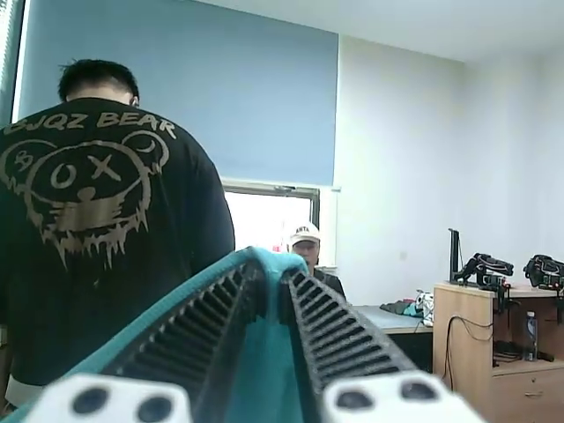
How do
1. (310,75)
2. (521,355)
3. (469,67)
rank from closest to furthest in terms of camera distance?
(521,355), (310,75), (469,67)

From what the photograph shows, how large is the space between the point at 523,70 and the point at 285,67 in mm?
1745

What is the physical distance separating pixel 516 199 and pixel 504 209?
0.335ft

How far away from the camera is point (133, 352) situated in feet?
0.286

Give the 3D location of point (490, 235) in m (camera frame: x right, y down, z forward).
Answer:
(1.433, 0.172, 2.871)

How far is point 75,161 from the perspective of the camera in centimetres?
66.1

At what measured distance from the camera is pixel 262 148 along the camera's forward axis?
2561mm

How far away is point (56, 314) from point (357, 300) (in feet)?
7.418

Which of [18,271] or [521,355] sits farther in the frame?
[521,355]

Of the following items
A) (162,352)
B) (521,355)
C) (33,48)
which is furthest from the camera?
(33,48)

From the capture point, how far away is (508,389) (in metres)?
1.667

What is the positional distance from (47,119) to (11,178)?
0.122 metres

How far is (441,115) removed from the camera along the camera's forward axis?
3.014 meters

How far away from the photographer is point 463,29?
2.740 meters

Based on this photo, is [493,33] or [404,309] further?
[493,33]

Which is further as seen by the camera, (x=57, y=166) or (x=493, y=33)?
(x=493, y=33)

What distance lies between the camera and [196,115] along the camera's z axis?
2.442 m

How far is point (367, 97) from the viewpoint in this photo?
111.69 inches

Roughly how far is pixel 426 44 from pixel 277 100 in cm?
122.6

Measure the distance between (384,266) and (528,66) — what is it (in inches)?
70.57

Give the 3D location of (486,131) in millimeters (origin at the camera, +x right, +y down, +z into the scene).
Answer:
(1463, -599, 2985)

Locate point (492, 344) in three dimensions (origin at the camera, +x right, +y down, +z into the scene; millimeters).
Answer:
(816, 537, 1620)

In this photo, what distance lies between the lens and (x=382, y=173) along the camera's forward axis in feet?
9.287
